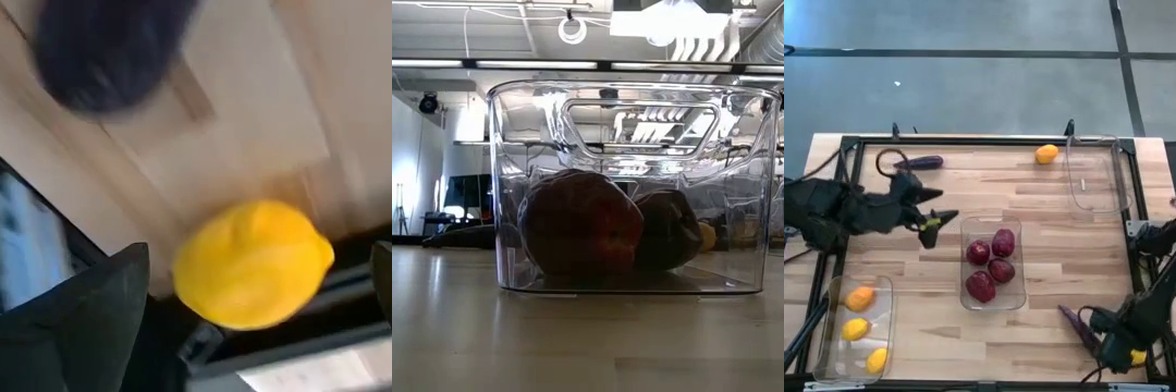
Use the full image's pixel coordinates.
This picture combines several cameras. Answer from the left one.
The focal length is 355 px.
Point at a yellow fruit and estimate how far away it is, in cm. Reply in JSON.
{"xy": [254, 265], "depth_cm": 15.1}
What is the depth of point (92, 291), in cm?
7.3
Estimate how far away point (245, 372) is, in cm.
22.7
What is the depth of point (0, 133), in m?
0.152
